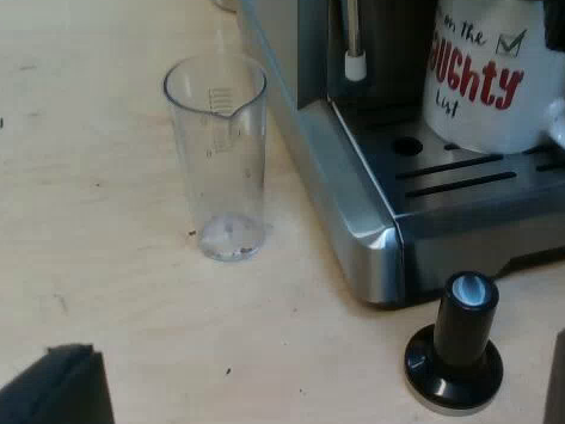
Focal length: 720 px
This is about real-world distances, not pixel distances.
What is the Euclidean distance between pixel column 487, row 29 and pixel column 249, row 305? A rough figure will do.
8 inches
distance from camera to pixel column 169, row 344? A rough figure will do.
15 inches
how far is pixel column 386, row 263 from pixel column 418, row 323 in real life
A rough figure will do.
2 inches
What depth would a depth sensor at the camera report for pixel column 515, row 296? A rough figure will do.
16 inches
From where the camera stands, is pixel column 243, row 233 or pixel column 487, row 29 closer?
pixel column 487, row 29
